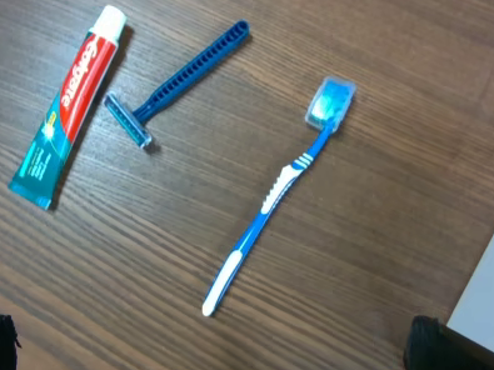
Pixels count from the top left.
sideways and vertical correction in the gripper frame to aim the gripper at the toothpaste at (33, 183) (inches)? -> Move the gripper 4.9 inches to the left and 1.8 inches down.
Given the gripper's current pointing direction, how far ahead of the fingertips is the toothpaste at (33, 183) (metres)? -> Around 0.183 metres to go.
